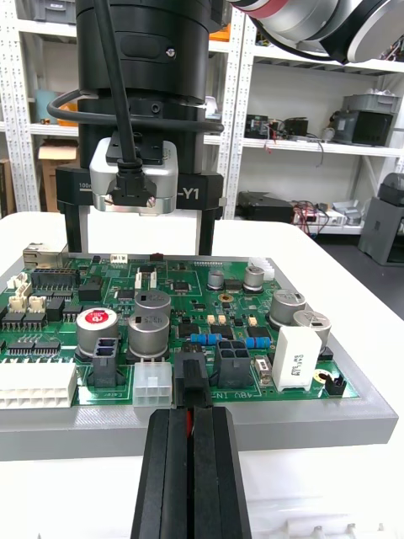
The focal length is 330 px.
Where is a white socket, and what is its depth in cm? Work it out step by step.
Location: (151, 385)
Edge pixels: (152, 362), (152, 405)
Apparent span = 405 - 362 = 43 px
True span: about 1.7 cm
Depth = focal length * true span / apparent span = 330 * 1.7 / 43 = 13.0 cm
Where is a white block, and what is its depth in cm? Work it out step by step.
Location: (295, 358)
Edge pixels: (290, 388), (302, 327)
Apparent span = sqrt((302 - 290)^2 + (388 - 327)^2) = 62 px
True span: about 2.5 cm
Depth = focal length * true span / apparent span = 330 * 2.5 / 62 = 13.3 cm
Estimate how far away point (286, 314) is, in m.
0.171
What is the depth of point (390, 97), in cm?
240.4
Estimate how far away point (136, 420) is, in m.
0.118
